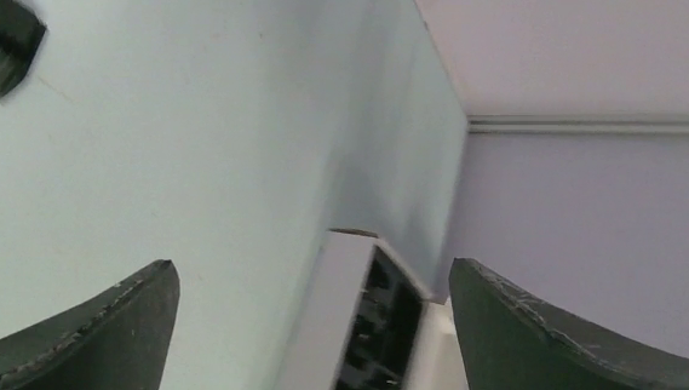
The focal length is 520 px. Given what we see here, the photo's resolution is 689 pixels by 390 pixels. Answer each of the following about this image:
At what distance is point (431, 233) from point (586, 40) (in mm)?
362

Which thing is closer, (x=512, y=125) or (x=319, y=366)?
(x=319, y=366)

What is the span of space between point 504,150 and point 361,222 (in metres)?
0.47

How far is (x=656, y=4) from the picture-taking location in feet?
2.19

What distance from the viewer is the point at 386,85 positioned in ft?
2.23

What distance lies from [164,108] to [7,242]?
13.7 centimetres

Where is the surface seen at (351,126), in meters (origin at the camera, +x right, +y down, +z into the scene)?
(0.008, -0.078, 0.605)

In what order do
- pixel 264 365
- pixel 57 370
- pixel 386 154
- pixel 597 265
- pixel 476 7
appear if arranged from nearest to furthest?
pixel 57 370 → pixel 264 365 → pixel 386 154 → pixel 476 7 → pixel 597 265

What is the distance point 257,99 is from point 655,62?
0.61 meters

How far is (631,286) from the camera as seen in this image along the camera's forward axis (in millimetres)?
826

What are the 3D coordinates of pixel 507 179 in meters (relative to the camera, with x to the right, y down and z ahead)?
(0.300, -0.027, 0.976)

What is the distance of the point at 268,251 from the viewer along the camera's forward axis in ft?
1.58

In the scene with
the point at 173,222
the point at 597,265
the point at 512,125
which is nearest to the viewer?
the point at 173,222

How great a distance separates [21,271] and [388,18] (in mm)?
525

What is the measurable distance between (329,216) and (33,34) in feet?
1.18

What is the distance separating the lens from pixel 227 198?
0.43 meters

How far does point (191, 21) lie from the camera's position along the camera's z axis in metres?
0.38

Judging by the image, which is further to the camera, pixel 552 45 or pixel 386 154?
pixel 552 45

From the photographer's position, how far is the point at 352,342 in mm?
522

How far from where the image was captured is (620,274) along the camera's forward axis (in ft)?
2.75

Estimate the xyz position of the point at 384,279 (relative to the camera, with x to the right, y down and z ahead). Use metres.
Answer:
(0.043, 0.093, 0.576)

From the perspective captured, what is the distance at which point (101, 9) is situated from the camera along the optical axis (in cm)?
31.3

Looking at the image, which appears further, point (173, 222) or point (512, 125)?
point (512, 125)
